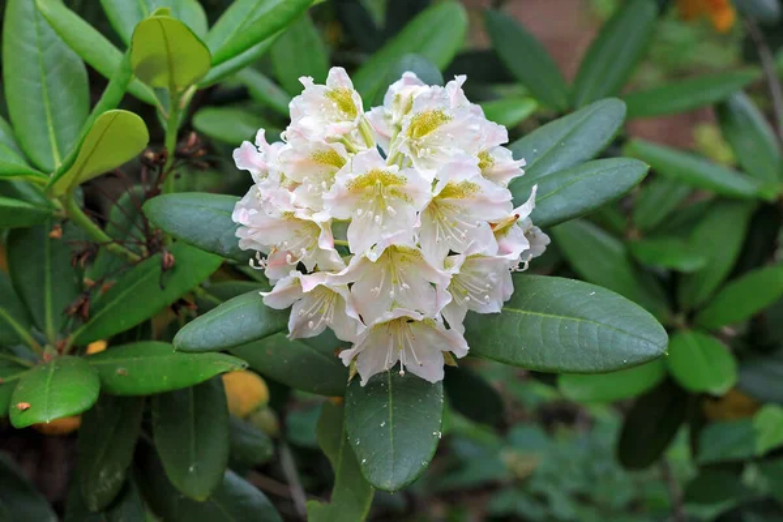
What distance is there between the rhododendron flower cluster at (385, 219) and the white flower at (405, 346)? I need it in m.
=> Around 0.064 m.
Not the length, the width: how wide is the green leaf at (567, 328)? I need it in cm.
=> Around 4.2 cm.
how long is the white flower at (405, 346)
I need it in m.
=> Around 0.062 m.
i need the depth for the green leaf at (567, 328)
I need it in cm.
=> Around 56.5 cm.
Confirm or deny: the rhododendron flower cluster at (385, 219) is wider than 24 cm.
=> No.
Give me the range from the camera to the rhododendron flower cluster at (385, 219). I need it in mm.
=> Around 563 mm.
